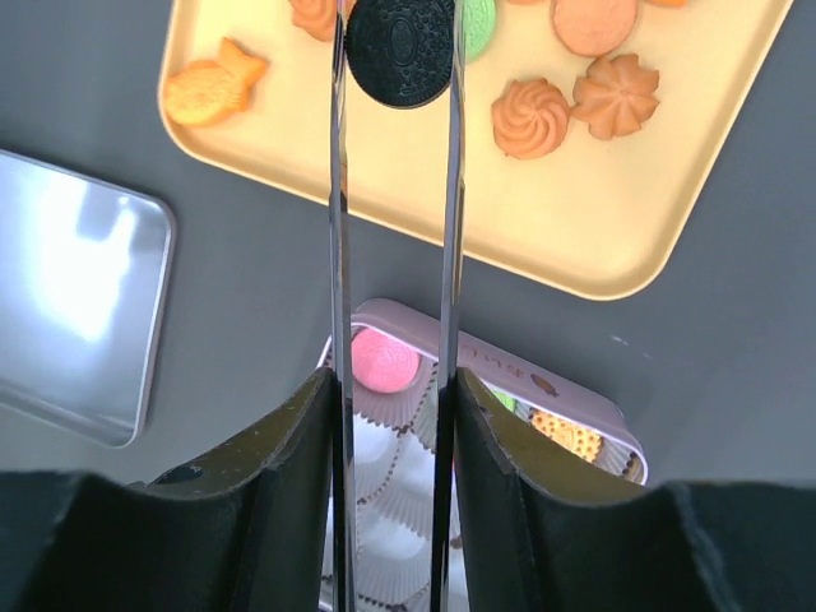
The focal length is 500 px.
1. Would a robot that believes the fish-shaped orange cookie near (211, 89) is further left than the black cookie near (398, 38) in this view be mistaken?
no
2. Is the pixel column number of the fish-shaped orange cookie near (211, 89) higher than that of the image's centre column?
no
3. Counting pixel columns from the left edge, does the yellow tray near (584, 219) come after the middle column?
yes
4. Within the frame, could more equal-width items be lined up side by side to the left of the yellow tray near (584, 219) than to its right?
yes
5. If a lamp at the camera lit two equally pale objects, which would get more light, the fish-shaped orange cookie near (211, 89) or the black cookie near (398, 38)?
the black cookie
